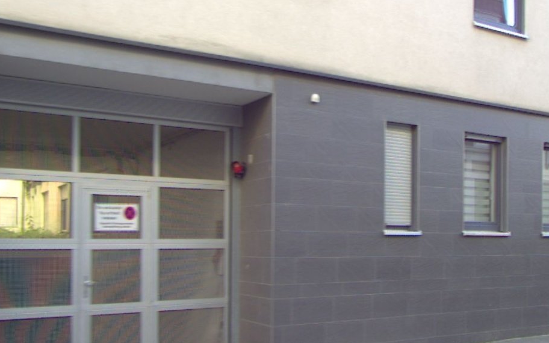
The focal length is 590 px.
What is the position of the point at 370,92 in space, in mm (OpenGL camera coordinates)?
(1211, 938, -7609)

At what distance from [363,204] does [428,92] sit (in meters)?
1.83

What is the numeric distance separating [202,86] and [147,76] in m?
0.67

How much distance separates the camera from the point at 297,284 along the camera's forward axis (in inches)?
269

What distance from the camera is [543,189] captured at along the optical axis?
31.8 feet

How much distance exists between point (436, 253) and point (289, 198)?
2431mm

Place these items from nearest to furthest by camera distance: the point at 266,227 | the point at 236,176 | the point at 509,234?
the point at 266,227
the point at 236,176
the point at 509,234

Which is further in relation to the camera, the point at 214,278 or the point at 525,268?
the point at 525,268

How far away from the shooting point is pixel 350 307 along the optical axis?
718 centimetres

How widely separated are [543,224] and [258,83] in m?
5.43

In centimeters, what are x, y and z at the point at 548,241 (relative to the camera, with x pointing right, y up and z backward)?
(423, -105, -919)

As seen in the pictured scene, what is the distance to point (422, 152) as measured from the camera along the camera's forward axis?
796 centimetres

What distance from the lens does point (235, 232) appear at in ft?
24.3

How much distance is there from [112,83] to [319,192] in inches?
105

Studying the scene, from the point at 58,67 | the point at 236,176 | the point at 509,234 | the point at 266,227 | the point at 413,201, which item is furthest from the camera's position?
the point at 509,234

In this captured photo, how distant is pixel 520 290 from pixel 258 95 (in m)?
4.97

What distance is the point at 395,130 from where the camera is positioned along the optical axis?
7906 mm

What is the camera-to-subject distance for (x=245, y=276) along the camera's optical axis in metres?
7.24

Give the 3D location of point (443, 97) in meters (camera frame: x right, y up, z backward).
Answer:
(2.30, 0.95, -8.23)

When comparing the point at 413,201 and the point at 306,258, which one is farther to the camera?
the point at 413,201

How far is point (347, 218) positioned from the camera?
725 cm

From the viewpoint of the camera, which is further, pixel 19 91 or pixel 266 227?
pixel 266 227

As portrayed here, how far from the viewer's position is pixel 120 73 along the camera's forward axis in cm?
639
